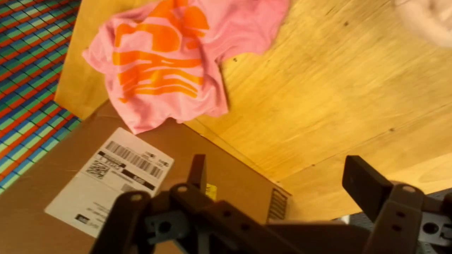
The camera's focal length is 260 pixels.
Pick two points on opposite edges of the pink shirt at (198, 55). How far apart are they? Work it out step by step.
Physical size ≈ 24.3 cm
Endpoints: (104, 76), (272, 40)
Apparent size = √((272 - 104)² + (76 - 40)²) = 172 px
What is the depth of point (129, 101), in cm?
37.9
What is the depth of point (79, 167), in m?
0.344
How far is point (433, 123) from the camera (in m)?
0.341
